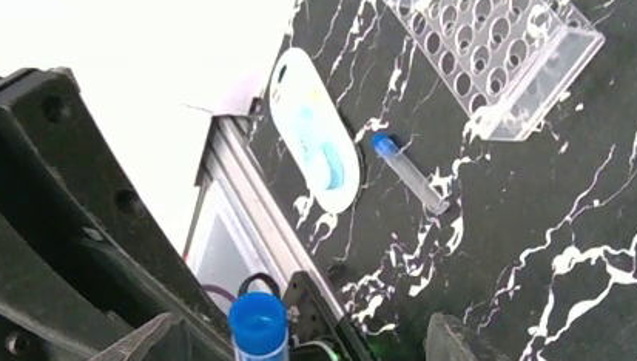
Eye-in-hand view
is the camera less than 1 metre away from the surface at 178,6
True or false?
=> True.
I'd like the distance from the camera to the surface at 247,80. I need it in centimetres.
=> Roughly 70.8 centimetres from the viewpoint.
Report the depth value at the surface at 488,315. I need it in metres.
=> Maybe 0.422 metres.
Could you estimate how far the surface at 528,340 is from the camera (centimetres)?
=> Close to 39.4 centimetres.
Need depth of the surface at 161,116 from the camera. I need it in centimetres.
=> It's 70.3 centimetres away.
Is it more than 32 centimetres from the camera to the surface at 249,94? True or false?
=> True.
